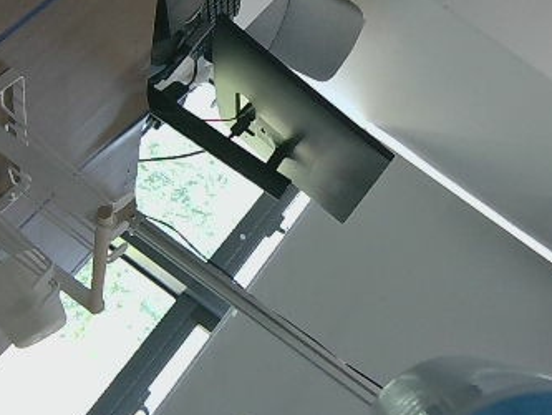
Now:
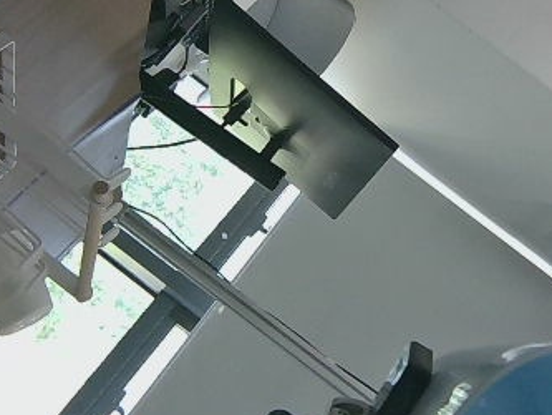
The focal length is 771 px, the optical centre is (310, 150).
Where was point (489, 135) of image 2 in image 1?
[501, 132]
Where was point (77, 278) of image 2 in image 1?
[89, 291]
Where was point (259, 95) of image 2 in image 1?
[263, 108]
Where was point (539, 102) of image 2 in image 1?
[548, 98]
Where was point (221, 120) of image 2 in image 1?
[228, 131]
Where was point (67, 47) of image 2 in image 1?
[74, 75]
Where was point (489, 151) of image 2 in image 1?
[501, 148]
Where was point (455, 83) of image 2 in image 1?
[464, 82]
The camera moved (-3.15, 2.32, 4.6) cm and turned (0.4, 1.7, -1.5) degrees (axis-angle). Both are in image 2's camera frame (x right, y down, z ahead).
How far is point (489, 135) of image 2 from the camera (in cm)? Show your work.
Same point in image 1: (501, 132)
Lens distortion: small
With the camera's turn undone = (501, 132) rotated by (-0.4, -1.7, 1.5) degrees = (477, 142)
Shift in x = 477 - 489 = -12 px
Pixels from centre = 477 - 310 = 167 px
Depth = (focal length * move right - pixels from centre * move ahead) / shift = (771 * (-3.15) - 167 * 4.6) / (-12) = (-2428.65 - 768.2) / (-12) = -3196.85 / (-12) = 266.4 cm
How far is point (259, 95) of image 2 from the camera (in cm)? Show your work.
Same point in image 1: (263, 108)
Lens distortion: small
With the camera's turn undone = (263, 108) rotated by (-0.4, -1.7, 1.5) degrees = (241, 112)
Shift in x = 241 - 259 = -18 px
Pixels from centre = 241 - 310 = -69 px
Depth = (focal length * move right - pixels from centre * move ahead) / shift = (771 * (-3.15) - (-69) * 4.6) / (-18) = (-2428.65 - (-317.4)) / (-18) = -2111.25 / (-18) = 117.3 cm
